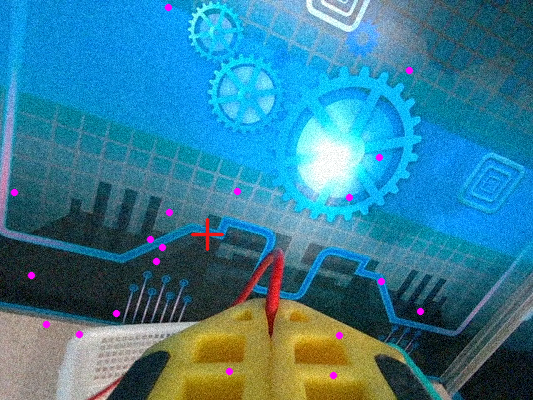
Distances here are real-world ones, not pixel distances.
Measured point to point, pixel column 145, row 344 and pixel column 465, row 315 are 77.4 cm apart.
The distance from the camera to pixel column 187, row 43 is 47.8 cm.
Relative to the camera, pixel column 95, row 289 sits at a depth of 63.8 cm.
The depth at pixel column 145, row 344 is 55.8 cm.
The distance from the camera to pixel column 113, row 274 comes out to 63.0 cm.
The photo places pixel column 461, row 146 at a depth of 61.7 cm.
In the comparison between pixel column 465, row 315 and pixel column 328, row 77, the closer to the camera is pixel column 328, row 77.
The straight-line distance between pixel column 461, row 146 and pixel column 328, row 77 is 30.4 cm.
